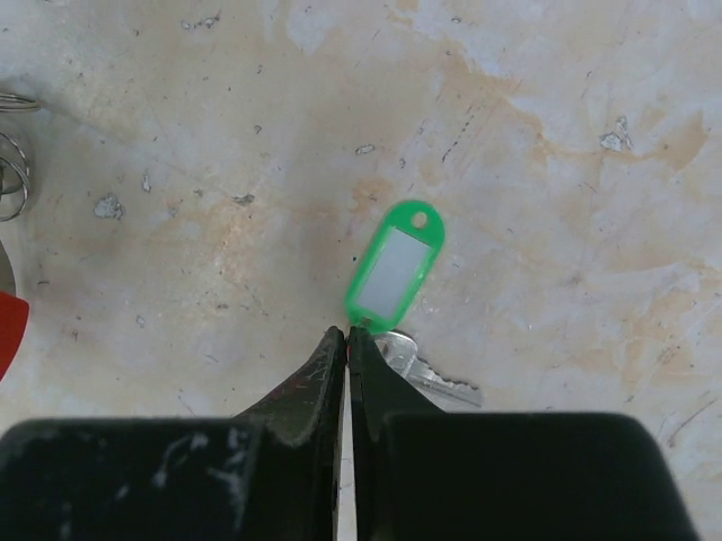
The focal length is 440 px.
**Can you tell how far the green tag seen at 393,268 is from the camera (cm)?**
15.4 centimeters from the camera.

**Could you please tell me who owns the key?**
I'm sorry, but the photo can't show who owns the key.

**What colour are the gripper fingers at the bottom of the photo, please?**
Black

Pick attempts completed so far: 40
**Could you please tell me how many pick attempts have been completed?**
So far, 40 pick attempts have been completed.

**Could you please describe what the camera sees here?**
A key with a plastic label tag lies on a pale, worn surface with brownish stains and chipped spots. Dark gripper fingers reach in from the bottom edge, close to the key. At the left edge, some curved metal wire and a red object are partly in view.

